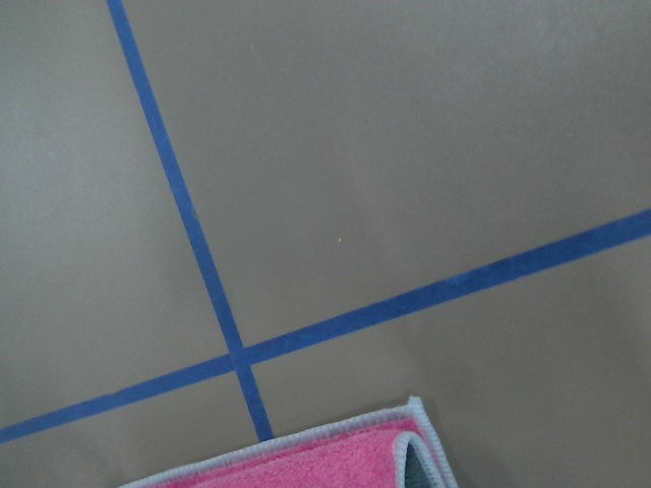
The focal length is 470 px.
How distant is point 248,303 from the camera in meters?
0.26

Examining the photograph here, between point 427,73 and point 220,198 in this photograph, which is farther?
point 220,198

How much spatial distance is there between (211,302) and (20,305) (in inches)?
6.10

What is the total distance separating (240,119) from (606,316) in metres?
0.20

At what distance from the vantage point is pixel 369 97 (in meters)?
0.23

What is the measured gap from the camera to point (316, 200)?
9.49 inches

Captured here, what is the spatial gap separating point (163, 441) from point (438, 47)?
0.877 feet

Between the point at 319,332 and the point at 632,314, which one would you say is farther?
the point at 319,332

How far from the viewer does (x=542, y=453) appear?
0.21 meters

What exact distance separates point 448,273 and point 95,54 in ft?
0.81

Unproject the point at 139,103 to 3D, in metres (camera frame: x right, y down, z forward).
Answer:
(-0.110, -0.083, 0.278)

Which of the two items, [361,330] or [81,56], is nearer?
[361,330]

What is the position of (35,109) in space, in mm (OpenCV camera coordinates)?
(-192, -88, 309)

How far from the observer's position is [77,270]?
301mm

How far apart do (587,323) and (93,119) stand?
0.965 ft

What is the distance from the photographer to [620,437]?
0.20 m

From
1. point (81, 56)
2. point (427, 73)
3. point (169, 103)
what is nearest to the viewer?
point (427, 73)

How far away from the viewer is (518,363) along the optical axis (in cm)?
21.1

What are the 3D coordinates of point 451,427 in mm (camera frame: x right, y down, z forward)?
(60, 88, 223)

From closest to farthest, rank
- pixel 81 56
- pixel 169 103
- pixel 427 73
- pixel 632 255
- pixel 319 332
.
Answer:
1. pixel 632 255
2. pixel 427 73
3. pixel 319 332
4. pixel 169 103
5. pixel 81 56

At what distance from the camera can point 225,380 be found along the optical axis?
0.872ft

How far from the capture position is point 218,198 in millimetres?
262
